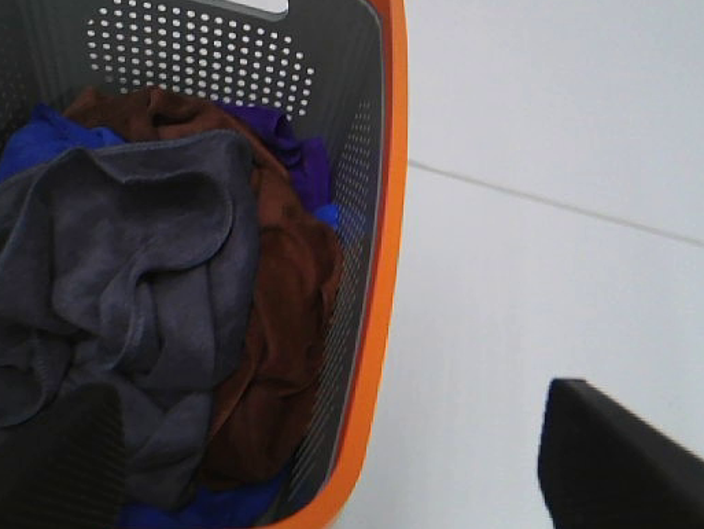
(1) Depth reading at the surface at <625, 191> (mm)? No need to be exact.
Solution: 653
(2) How far from the camera would you say the surface at <534, 58> is (mm)? No need to be exact.
Solution: 735
(3) nearer the camera? the surface at <295, 59> or the surface at <660, 105>
Solution: surface at <295, 59>
(4) Checking: how far is the surface at <173, 322> from my camera right now (mm)? No need to be exact.
Solution: 362
